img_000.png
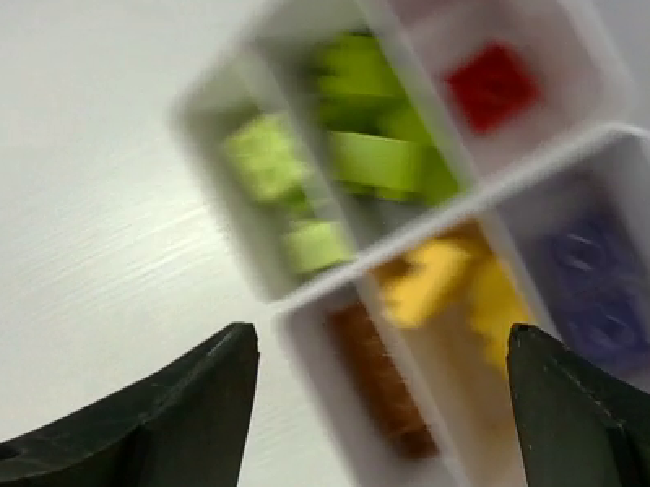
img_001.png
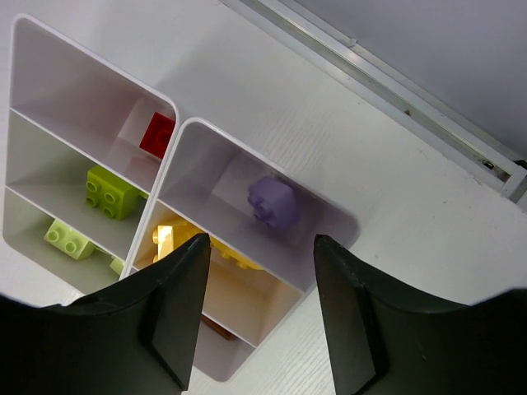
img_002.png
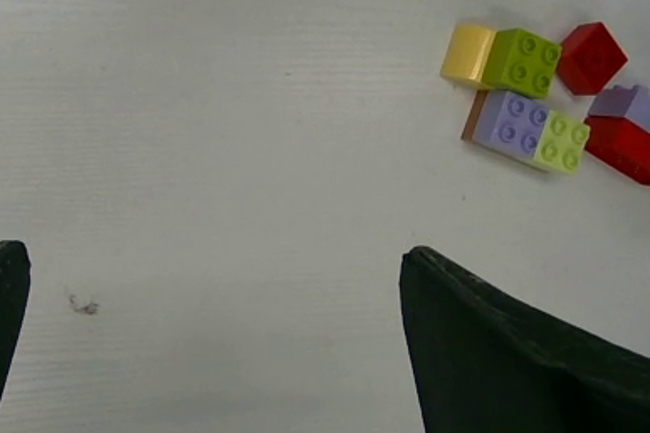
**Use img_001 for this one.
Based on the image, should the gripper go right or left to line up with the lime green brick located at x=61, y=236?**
left

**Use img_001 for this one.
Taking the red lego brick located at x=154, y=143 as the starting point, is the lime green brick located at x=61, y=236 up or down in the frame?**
down

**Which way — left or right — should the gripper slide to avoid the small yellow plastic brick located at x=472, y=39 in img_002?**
left

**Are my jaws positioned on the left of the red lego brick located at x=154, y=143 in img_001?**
no

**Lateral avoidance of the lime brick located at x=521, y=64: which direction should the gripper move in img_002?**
left

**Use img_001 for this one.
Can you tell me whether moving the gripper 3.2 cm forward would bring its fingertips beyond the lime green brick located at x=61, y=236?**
no

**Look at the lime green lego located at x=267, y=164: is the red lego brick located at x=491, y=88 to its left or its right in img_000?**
right

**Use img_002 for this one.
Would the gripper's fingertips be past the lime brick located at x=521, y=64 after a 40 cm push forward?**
yes

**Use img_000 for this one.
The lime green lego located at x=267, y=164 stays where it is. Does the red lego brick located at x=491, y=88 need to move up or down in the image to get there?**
down

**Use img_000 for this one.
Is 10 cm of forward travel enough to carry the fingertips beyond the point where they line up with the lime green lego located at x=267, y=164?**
no

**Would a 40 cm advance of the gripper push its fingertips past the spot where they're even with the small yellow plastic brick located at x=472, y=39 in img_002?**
yes

